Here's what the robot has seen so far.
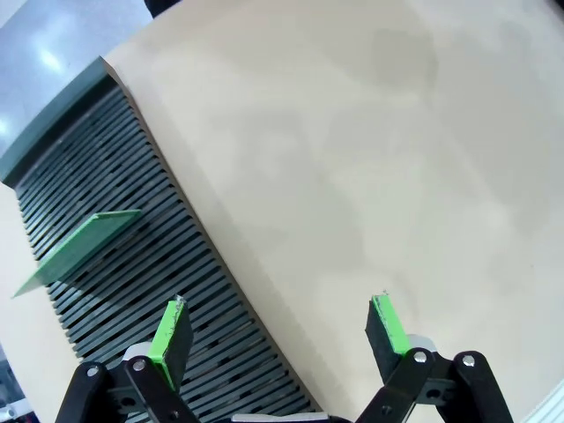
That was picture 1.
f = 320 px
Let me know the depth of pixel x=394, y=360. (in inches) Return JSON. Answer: {"result_in": 3.9}
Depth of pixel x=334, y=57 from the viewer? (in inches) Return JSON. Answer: {"result_in": 11.0}
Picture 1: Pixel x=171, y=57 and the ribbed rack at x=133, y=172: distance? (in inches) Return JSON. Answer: {"result_in": 5.5}
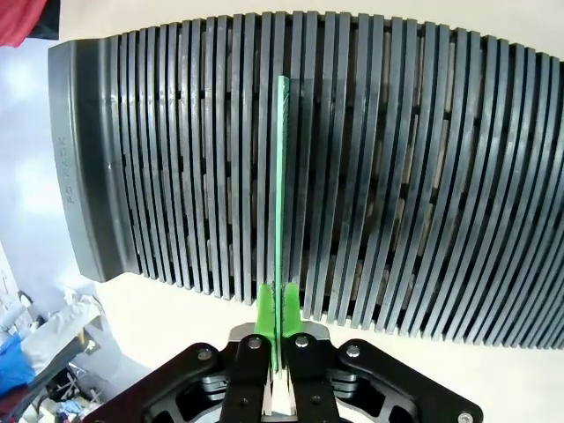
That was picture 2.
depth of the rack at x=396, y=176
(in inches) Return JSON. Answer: {"result_in": 6.0}
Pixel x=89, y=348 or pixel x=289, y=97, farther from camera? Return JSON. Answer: {"result": "pixel x=89, y=348"}
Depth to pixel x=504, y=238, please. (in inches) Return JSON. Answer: {"result_in": 5.8}
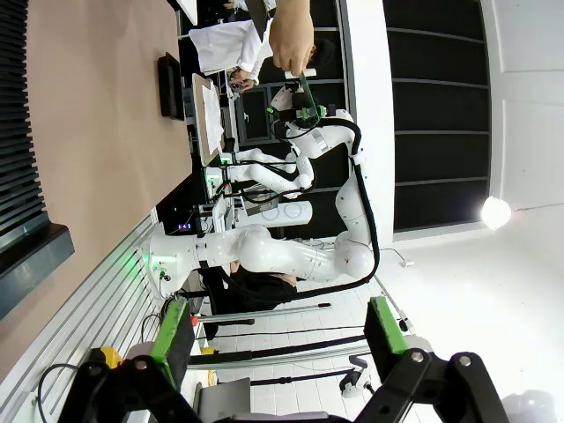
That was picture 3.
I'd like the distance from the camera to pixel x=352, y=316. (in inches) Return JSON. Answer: {"result_in": 146.6}
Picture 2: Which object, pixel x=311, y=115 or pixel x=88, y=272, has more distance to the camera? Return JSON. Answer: {"result": "pixel x=88, y=272"}
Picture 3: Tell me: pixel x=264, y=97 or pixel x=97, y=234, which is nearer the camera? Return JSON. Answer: {"result": "pixel x=97, y=234"}
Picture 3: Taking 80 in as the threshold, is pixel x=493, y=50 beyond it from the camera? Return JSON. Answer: {"result": true}
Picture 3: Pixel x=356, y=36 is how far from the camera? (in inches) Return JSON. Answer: {"result_in": 159.1}
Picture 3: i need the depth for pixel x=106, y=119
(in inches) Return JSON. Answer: {"result_in": 18.3}
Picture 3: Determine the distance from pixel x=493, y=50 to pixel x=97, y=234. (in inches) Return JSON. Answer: {"result_in": 248.2}
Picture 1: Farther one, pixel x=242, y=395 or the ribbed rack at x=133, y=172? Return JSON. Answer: {"result": "ribbed rack at x=133, y=172"}
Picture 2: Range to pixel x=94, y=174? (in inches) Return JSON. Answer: {"result_in": 7.6}
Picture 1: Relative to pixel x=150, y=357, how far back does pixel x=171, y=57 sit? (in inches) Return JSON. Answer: {"result_in": 8.2}
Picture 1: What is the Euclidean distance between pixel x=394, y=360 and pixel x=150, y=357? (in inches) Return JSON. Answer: {"result_in": 3.3}
